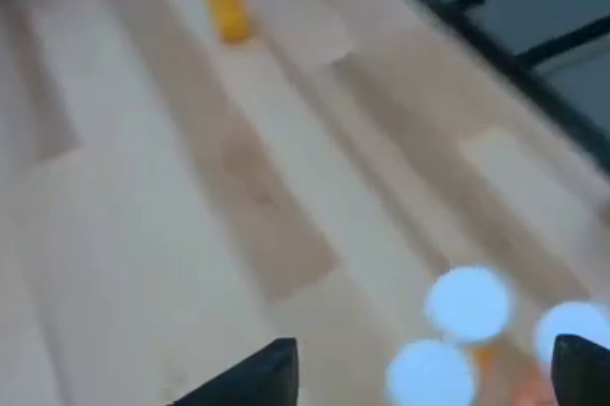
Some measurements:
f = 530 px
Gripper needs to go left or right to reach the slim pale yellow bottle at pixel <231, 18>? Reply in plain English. Should be left.
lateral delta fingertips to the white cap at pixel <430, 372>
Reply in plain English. 0.006 metres right, approximately.
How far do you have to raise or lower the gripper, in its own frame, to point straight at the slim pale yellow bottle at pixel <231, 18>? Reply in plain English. Move 0.090 metres up.
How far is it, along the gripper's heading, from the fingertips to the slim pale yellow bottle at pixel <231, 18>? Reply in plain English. Approx. 0.269 metres.
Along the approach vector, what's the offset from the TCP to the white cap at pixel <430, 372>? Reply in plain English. 0.040 metres.
